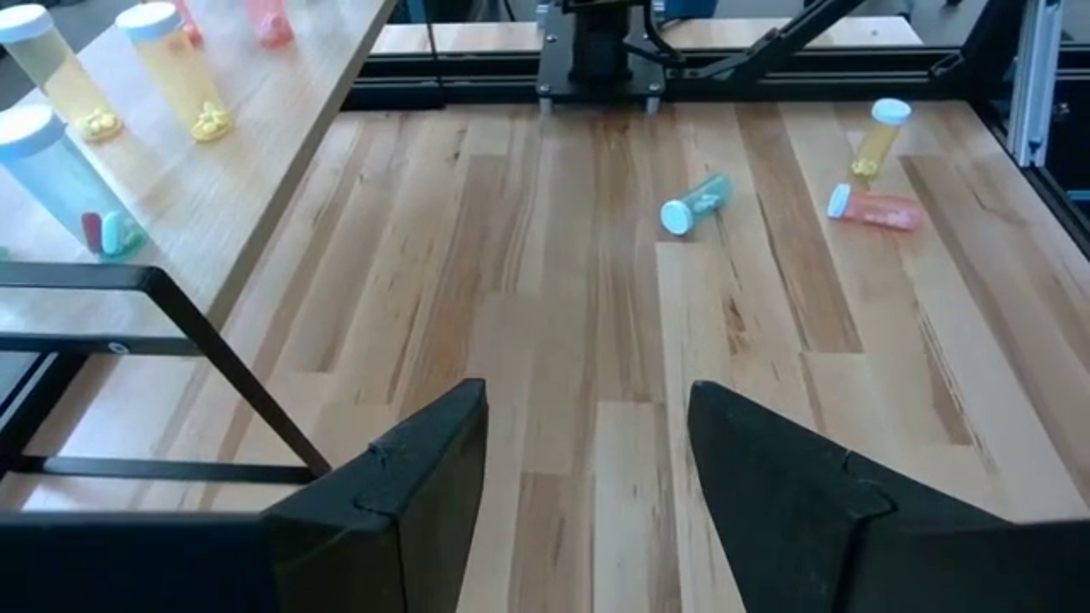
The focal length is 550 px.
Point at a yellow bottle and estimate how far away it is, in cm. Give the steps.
Location: (167, 62)
Edge pixels: (159, 82), (200, 55)
Size in pixels = √((200 − 159)² + (82 − 55)²) = 49 px
Real size ≈ 2.4 cm
Distance = focal length × real size / size in pixels = 550 × 2.4 / 49 = 26.9 cm
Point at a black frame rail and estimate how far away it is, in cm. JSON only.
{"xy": [65, 349], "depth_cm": 21.7}
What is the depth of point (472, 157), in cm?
50.6
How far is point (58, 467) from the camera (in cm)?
33.1
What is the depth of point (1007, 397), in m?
0.330
